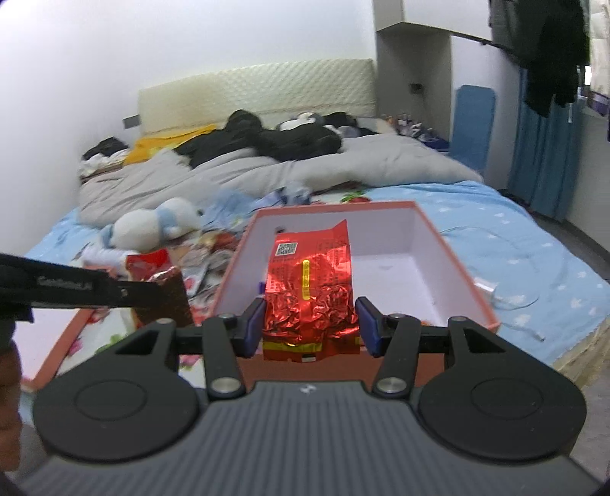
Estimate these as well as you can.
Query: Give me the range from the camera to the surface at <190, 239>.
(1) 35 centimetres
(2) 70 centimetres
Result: 2
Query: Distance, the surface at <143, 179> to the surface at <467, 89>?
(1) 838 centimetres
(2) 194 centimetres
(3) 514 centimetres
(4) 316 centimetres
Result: 2
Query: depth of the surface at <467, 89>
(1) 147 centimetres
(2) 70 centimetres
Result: 1
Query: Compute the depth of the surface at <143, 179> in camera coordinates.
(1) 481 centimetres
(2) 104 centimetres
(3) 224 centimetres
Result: 2
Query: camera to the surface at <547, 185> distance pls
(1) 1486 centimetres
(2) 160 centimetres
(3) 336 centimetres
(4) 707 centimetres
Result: 2
